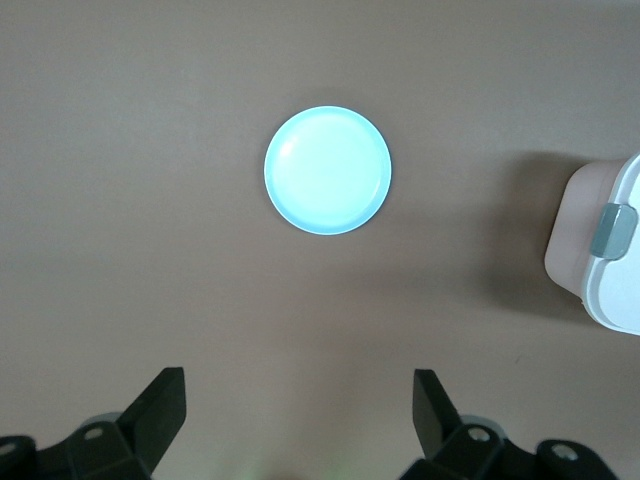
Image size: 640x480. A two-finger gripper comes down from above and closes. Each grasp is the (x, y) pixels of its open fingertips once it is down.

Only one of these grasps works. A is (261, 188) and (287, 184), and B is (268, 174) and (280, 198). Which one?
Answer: A

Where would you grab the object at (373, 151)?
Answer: [[345, 184], [388, 202]]

